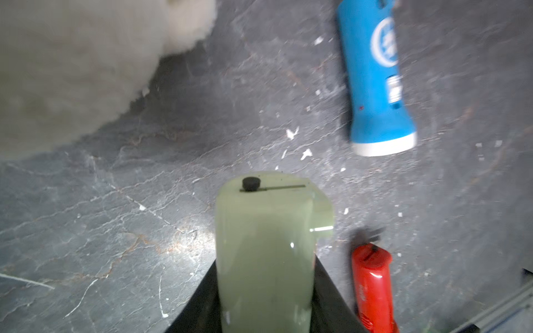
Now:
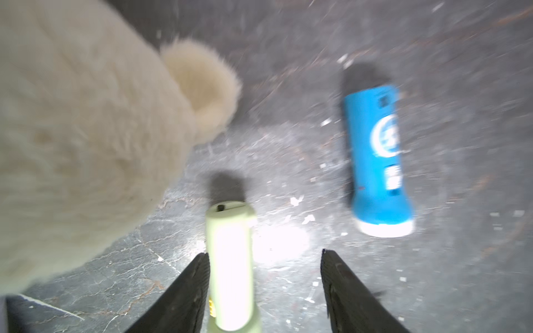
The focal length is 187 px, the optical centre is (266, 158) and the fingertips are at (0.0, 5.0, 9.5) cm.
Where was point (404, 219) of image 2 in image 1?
[406, 132]
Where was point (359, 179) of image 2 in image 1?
[357, 100]
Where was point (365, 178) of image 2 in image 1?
[365, 93]
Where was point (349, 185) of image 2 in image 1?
[345, 114]
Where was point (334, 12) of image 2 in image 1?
out of view
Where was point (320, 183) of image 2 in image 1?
[316, 113]
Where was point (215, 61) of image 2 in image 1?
out of view
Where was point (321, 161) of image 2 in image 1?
[315, 87]
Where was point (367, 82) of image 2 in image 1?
out of view
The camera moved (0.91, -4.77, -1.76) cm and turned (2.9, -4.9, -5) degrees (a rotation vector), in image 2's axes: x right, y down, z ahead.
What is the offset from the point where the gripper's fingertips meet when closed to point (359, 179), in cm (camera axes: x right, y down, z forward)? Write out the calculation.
In image 1: (357, 100)
Lens distortion: small
With the camera's turn undone = (357, 100) rotated by (-2.9, 4.9, 5) degrees = (381, 117)
Shift in y = 117 - 179 = -62 px
Pixels from centre = 117 - 158 = -41 px
Depth = (focal length * move down - pixels from centre * move ahead) / shift = (187 * (-4.77) - (-41) * (-1.76)) / (-62) = (-891.99 - 72.16) / (-62) = -964.15 / (-62) = 15.6 cm
Right of the camera = (x - centre x) * depth / focal length = (359 - 266) * 15.6 / 187 = 7.8 cm
Down from the camera = (y - centre y) * depth / focal length = (179 - 158) * 15.6 / 187 = 1.8 cm
Offset = (right, down, depth) - fingertips = (7.8, 1.8, 15.6) - (0.0, 5.0, 9.5) = (7.8, -3.2, 6.1) cm
Between the fingers? no
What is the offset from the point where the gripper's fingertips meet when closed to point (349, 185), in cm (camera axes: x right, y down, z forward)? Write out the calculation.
In image 1: (345, 114)
Lens distortion: small, but non-square pixels can throw off triangulation
Depth by eye ≈ 18.8 cm
Right of the camera ≈ 8.4 cm
Down from the camera ≈ 2.5 cm
Offset = (right, down, depth) - fingertips = (8.4, 2.5, 18.8) - (0.0, 5.0, 9.5) = (8.4, -2.5, 9.3) cm
Between the fingers? no
